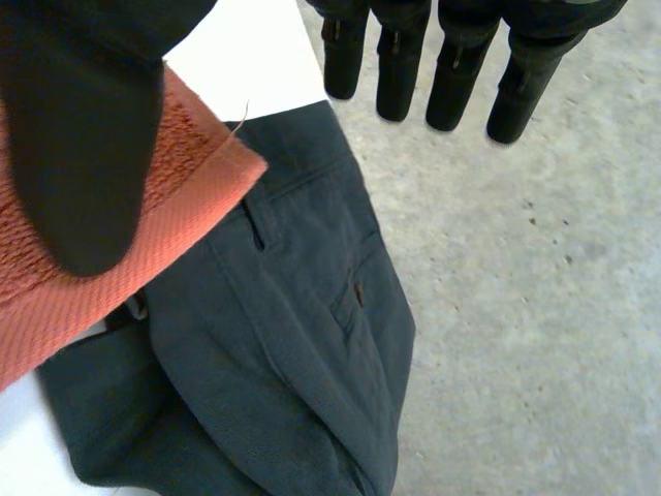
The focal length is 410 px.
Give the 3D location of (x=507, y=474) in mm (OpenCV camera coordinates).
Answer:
(326, 416, 728)

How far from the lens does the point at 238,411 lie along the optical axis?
0.143m

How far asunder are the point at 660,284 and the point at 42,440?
660mm

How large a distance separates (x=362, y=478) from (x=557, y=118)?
0.486 m

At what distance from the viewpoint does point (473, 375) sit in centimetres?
66.4

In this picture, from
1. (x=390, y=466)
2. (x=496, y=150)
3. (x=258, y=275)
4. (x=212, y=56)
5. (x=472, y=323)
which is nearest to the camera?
(x=258, y=275)

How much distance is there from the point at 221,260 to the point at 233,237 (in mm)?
10

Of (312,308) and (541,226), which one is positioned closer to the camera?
(312,308)

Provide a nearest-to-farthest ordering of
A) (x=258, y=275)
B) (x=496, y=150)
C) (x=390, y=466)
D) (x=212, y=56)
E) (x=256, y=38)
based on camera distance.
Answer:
(x=258, y=275) → (x=390, y=466) → (x=212, y=56) → (x=256, y=38) → (x=496, y=150)

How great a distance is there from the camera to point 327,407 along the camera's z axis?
0.504 feet

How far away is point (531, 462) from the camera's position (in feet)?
2.300

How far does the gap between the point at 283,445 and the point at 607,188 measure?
527mm

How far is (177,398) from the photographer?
0.508 ft

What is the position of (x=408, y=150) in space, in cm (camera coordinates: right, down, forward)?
(11.0, -12.7, 55.0)

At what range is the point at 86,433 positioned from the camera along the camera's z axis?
0.142m

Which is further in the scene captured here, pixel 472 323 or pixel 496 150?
pixel 472 323

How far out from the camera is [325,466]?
147 mm

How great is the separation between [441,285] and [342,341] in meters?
0.465

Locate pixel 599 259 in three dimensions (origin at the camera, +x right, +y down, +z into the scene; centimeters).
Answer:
(36.2, 2.0, 53.6)

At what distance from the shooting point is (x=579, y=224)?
0.526m

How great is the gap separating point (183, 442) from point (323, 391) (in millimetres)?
53

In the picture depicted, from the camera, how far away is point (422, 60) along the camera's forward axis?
50.0 centimetres
